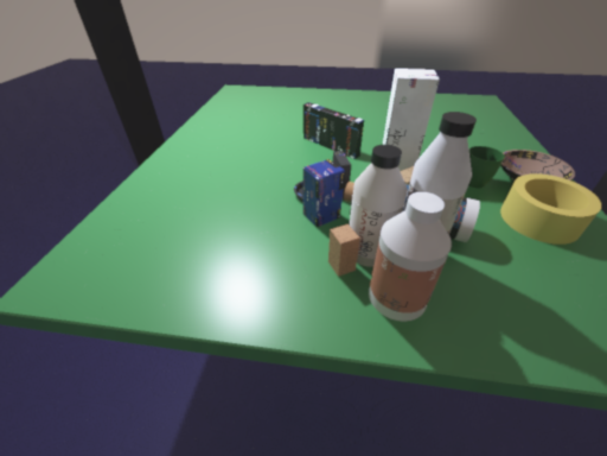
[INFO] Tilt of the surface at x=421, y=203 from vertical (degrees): 89 degrees
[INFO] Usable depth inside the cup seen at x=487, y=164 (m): 0.048m
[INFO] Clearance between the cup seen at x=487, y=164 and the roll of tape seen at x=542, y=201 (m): 0.038m
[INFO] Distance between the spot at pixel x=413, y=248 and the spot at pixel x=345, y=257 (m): 0.103m
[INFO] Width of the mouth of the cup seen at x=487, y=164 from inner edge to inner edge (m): 0.049m
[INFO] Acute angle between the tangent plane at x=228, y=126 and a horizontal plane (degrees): 0 degrees
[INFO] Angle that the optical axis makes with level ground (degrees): 41 degrees
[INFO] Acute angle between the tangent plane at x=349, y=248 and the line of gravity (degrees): 1 degree
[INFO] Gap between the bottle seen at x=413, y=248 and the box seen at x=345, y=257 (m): 0.026m
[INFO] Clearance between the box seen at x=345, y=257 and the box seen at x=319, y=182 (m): 0.066m
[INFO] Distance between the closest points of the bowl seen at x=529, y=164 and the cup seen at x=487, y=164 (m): 0.013m
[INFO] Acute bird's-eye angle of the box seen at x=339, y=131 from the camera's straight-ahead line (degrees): 46 degrees
